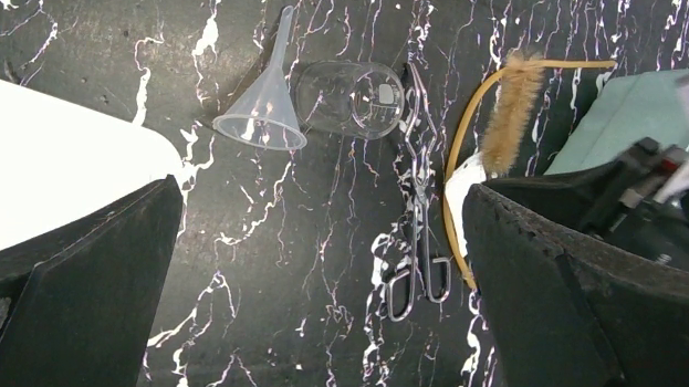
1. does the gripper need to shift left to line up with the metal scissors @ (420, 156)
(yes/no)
no
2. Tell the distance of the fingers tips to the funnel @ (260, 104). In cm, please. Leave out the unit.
18.4
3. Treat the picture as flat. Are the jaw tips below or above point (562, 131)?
below
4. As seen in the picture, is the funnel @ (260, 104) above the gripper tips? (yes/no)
yes
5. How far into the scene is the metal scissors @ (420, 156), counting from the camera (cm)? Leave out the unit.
44.0
